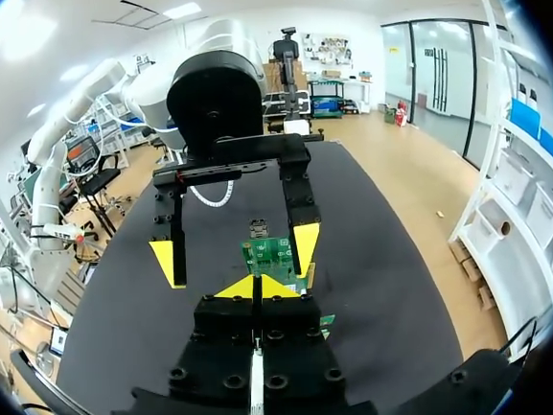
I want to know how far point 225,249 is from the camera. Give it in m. 0.355 meters from the camera.
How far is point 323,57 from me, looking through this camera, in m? It's about 2.919 meters away.
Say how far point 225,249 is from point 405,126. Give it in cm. approx 405.8 centimeters
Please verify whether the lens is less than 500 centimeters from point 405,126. Yes
